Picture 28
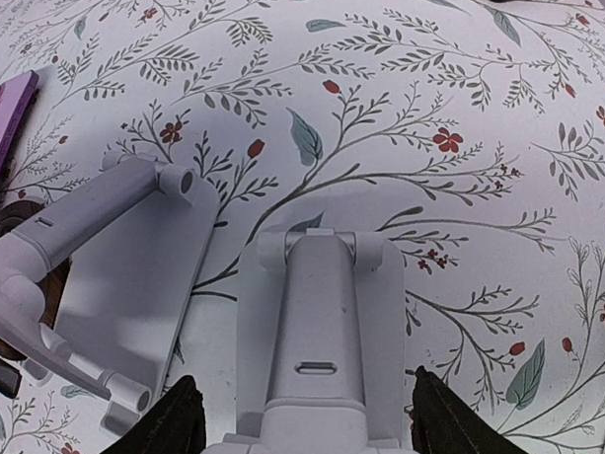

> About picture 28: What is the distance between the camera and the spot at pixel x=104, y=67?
Approximately 0.178 metres.
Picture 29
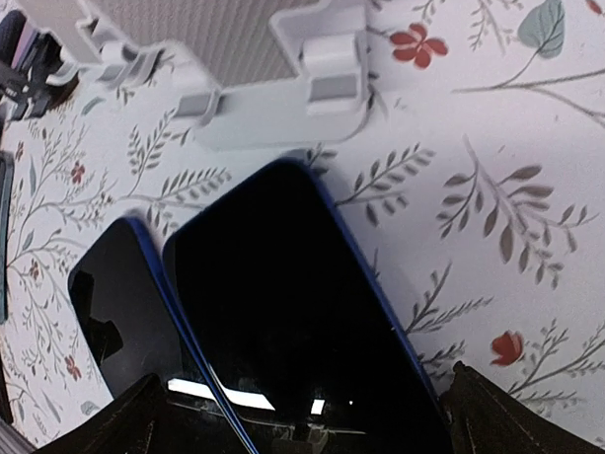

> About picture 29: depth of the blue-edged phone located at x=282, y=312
Approximately 0.107 metres.
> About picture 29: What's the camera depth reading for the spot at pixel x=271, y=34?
Approximately 0.079 metres.
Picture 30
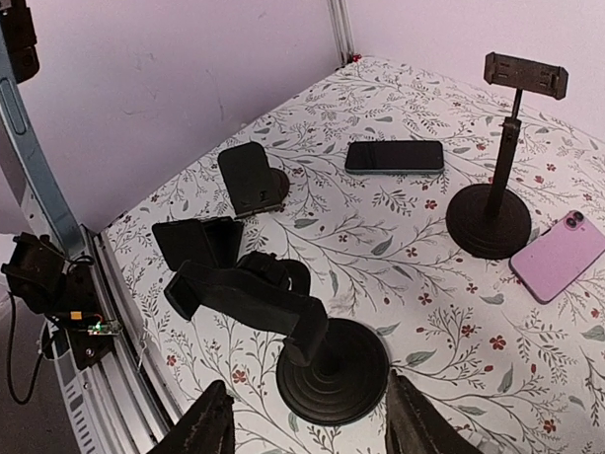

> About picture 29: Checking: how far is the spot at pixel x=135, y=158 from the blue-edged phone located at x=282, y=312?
Approximately 0.099 metres.
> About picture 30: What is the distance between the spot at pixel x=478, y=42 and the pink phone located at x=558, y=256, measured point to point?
Approximately 0.418 metres.
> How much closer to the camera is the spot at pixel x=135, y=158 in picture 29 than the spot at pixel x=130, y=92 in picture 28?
0.028 metres.
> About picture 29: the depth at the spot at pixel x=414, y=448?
Approximately 0.093 metres.
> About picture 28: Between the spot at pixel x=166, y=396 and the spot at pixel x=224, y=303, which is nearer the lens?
The spot at pixel x=166, y=396.
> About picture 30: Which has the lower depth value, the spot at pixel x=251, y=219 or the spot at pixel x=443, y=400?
The spot at pixel x=443, y=400.
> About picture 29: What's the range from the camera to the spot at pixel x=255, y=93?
Approximately 0.117 metres.
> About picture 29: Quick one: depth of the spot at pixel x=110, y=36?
Approximately 0.115 metres.
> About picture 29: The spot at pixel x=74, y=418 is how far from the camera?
Approximately 0.174 metres.
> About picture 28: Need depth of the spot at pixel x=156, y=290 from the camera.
Approximately 0.133 metres.
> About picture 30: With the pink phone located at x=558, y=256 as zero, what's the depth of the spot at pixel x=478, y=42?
Approximately 0.182 metres.
